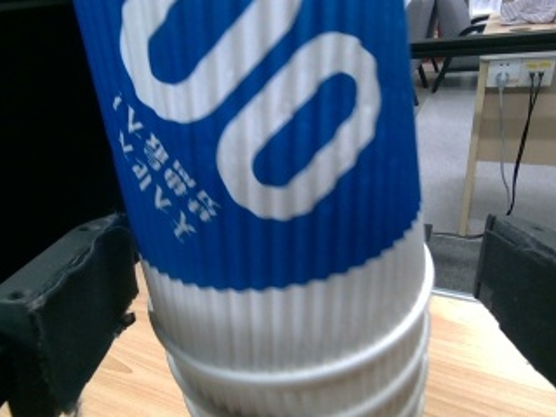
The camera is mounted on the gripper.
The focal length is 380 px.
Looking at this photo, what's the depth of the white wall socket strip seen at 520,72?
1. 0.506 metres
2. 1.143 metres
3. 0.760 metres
2
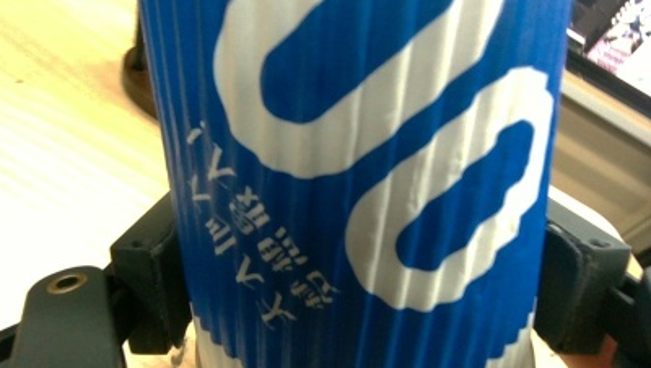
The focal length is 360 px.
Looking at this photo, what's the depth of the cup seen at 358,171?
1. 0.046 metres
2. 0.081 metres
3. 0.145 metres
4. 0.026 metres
1
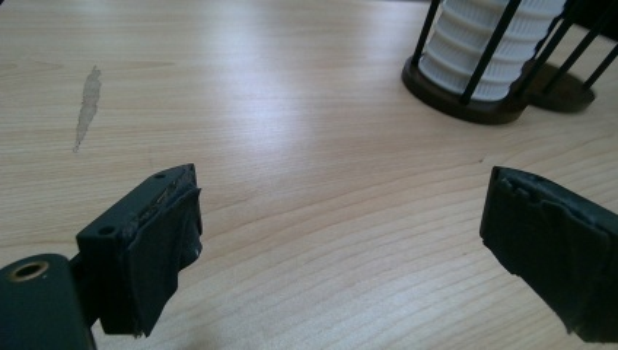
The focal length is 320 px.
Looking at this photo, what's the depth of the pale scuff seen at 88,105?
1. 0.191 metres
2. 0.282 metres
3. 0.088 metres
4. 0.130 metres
1
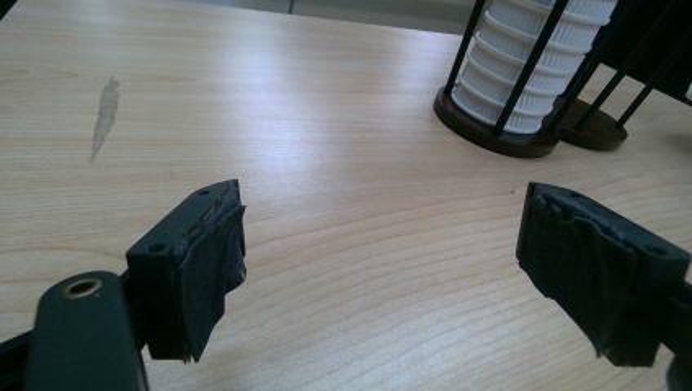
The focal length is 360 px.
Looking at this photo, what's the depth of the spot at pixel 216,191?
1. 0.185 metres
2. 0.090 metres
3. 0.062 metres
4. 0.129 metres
2
